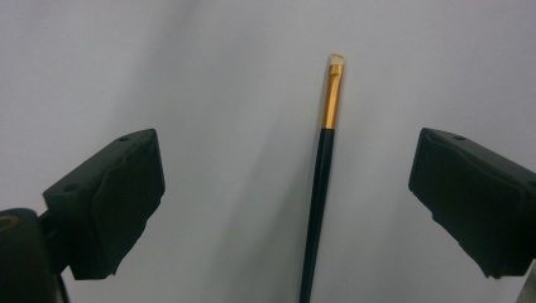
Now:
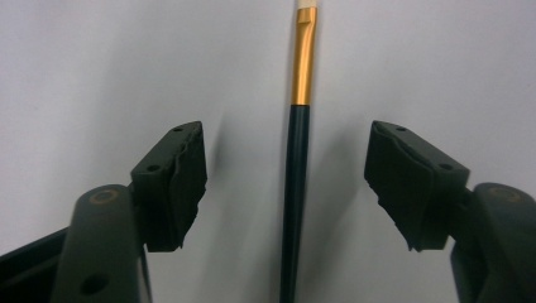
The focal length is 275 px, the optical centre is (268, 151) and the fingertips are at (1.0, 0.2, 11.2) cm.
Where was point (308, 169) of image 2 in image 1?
[331, 179]
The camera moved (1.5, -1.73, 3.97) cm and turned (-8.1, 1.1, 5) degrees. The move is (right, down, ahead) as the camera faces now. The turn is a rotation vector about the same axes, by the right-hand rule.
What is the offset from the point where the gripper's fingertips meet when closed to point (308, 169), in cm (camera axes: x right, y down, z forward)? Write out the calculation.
Same point in image 1: (331, 179)
Lens distortion: small
Corrected for the turn = (331, 179) rotated by (8.1, -1.1, -5) degrees = (326, 135)
Shift in y = 135 - 169 = -34 px
Pixels from centre = 135 - 151 = -16 px
Depth = (focal length × move down - pixels from centre × move ahead) / shift = (275 × (-1.73) - (-16) × 3.97) / (-34) = (-475.75 - (-63.52)) / (-34) = -412.23 / (-34) = 12.1 cm
Right of the camera = (x - centre x) × depth / focal length = (308 - 268) × 12.1 / 275 = 1.8 cm
Down from the camera = (y - centre y) × depth / focal length = (169 - 151) × 12.1 / 275 = 0.8 cm
Offset = (right, down, depth) - fingertips = (1.8, 0.8, 12.1) - (1.0, 0.2, 11.2) = (0.8, 0.6, 0.9) cm
Would the fingertips close on that exact spot? maybe
